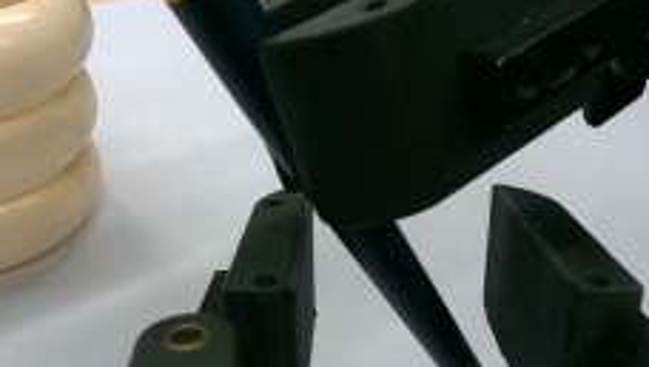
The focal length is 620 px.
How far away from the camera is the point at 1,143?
199 mm

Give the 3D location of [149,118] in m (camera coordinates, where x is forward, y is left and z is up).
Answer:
(0.371, 0.103, 0.039)

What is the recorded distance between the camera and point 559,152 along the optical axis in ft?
1.281

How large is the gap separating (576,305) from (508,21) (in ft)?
0.141

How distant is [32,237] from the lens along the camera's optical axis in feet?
0.740

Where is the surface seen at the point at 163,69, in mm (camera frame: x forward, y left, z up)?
(426, 108, 77)

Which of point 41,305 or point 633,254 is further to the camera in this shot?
point 633,254

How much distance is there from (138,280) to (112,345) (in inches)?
1.40

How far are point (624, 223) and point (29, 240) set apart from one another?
0.292 m

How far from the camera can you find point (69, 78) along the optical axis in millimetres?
217

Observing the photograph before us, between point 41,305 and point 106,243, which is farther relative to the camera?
point 106,243

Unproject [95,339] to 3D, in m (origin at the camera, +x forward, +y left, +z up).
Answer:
(0.231, 0.084, -0.058)

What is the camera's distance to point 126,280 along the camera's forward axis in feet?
0.848

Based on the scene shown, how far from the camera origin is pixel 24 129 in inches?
8.00

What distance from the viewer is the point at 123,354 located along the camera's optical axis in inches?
8.91

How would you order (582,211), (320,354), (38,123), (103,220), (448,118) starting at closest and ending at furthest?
(448,118)
(38,123)
(320,354)
(103,220)
(582,211)

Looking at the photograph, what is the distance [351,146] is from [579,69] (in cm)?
2.5

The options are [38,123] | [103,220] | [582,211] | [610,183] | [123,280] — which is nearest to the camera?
[38,123]

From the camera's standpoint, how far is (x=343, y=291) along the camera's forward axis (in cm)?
26.7

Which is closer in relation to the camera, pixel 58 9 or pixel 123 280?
pixel 58 9

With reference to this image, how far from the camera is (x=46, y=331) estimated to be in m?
0.232

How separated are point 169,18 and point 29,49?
1.042 feet

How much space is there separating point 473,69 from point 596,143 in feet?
1.273
